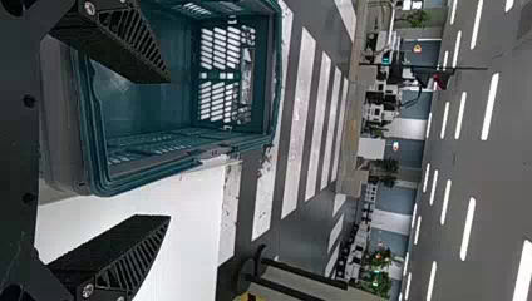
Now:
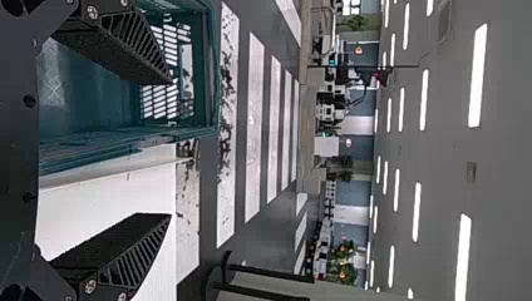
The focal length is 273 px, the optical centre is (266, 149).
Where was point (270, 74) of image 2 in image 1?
[319, 70]
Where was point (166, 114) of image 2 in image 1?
[222, 118]
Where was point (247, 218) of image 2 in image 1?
[284, 215]
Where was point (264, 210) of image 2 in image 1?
[300, 207]
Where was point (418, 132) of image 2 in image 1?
[478, 141]
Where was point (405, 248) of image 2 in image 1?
[450, 266]
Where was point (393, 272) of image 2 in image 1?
[433, 289]
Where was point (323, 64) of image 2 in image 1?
[375, 62]
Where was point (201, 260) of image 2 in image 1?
[236, 251]
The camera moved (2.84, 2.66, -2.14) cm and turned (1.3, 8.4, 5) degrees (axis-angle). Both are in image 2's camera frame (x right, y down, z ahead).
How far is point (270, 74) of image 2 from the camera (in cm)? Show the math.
In image 1: (319, 70)
Lens distortion: small
Without the rotation = (319, 70) rotated by (-1.3, -8.4, -5) degrees = (272, 75)
Disparity in x = 272 - 270 = 2 px, too small to triangulate
Estimated depth ≈ 397.3 cm
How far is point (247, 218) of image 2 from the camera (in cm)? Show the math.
In image 1: (284, 215)
Lens distortion: small
Without the rotation = (284, 215) rotated by (-1.3, -8.4, -5) degrees = (250, 221)
Disparity in x = 250 - 247 = 3 px, too small to triangulate
Estimated depth ≈ 333.3 cm
